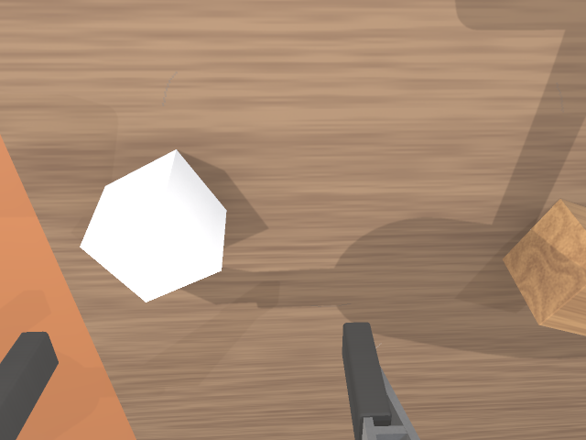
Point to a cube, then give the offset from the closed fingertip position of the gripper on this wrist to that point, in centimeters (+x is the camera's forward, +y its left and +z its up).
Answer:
[157,228], offset (-0.7, 1.2, 3.9)

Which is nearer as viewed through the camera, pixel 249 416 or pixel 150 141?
pixel 150 141

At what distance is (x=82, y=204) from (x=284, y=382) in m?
0.164

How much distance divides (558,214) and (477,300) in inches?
2.56

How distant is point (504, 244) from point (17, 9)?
209 millimetres

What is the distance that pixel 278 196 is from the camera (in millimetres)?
189

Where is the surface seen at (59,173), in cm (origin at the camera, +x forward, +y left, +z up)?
(17.6, 8.9, 1.8)

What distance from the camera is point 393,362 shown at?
10.84 inches

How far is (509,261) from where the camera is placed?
216 millimetres

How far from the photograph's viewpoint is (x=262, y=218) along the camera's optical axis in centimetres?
19.6

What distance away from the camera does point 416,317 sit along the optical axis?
9.75 inches

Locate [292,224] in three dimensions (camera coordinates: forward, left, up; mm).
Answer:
(199, 0, -2)

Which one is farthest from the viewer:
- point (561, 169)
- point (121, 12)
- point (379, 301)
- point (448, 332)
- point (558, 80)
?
point (448, 332)

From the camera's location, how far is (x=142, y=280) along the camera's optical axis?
0.549ft

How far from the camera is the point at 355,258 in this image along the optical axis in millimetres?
215

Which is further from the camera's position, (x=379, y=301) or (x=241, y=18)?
(x=379, y=301)

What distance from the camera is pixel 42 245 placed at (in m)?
0.199

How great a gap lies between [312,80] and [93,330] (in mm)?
173
